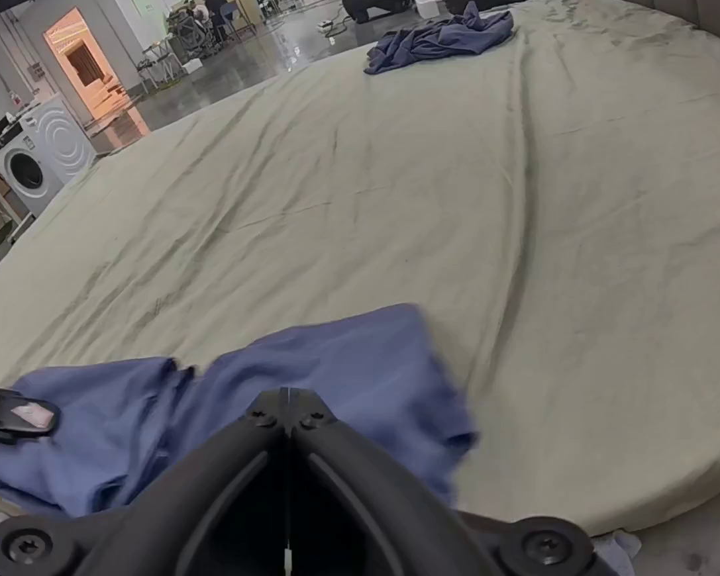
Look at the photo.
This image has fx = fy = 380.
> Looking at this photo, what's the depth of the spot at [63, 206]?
87.0 cm
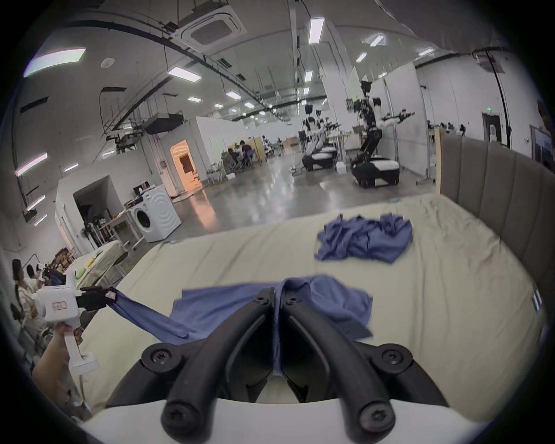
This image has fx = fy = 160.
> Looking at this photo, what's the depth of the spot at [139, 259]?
198.5 cm
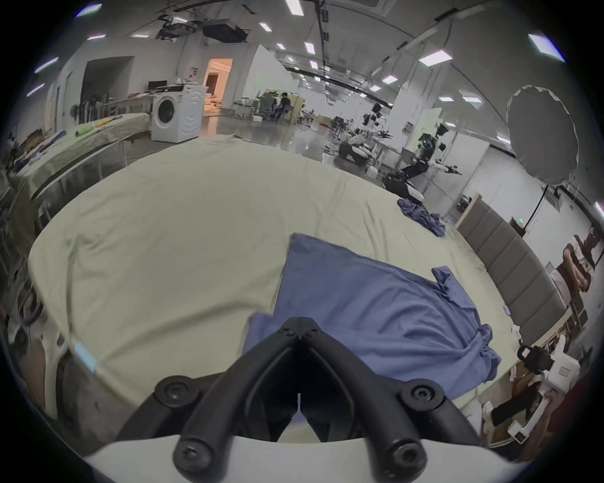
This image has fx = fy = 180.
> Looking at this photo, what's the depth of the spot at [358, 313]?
28.1 cm
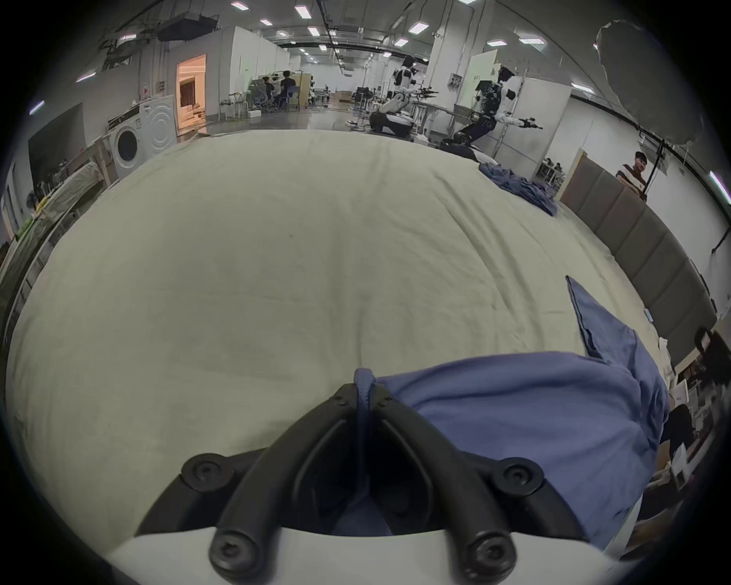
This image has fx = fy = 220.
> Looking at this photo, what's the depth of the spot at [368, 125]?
318.3 cm
